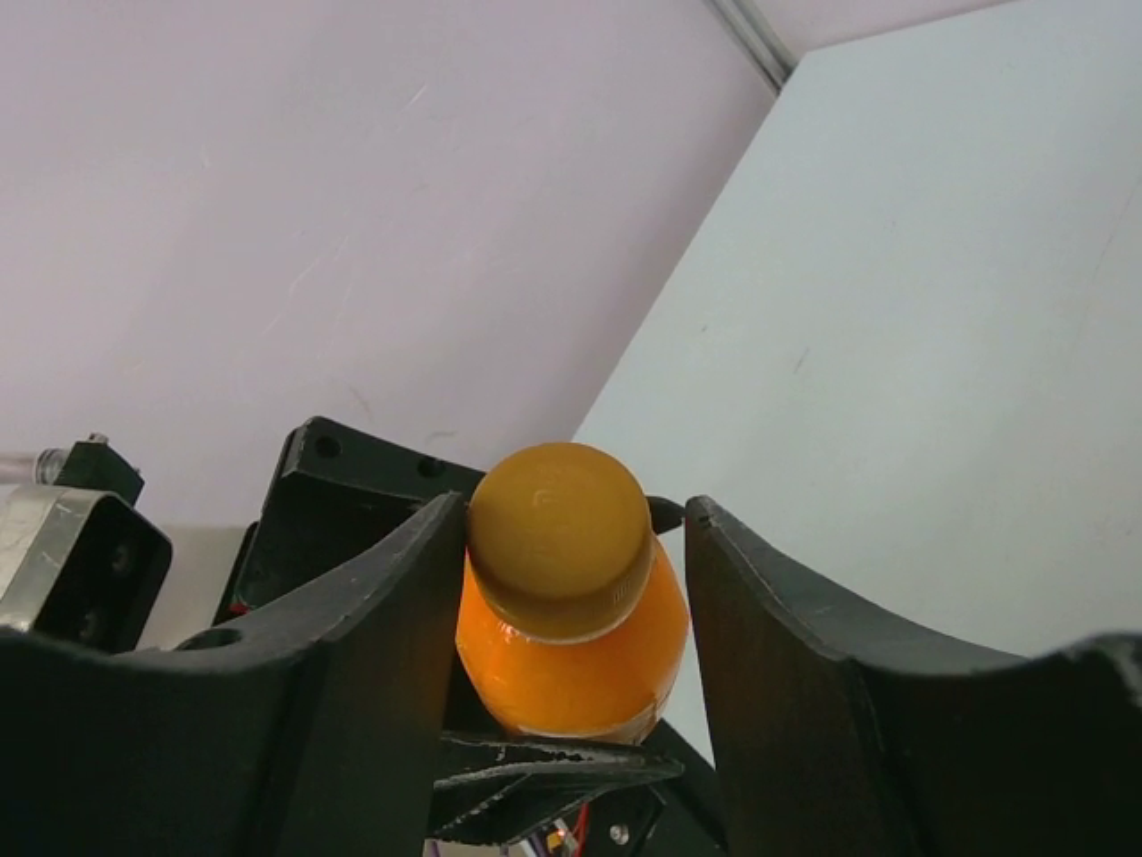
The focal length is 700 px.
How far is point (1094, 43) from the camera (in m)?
0.543
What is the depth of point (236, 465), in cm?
69.0
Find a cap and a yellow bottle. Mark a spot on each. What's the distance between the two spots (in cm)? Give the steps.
Cap: pixel (561, 540), depth ≈ 14.1 cm
Yellow bottle: pixel (573, 625), depth ≈ 14.5 cm
Offset in the image plane ≈ 1.9 cm
Depth offset = 14.5 - 14.1 = 0.4 cm
Total distance = √(offset in the image plane² + depth offset²) = √(1.9² + 0.4²) = 1.9 cm
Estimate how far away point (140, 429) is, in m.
0.639
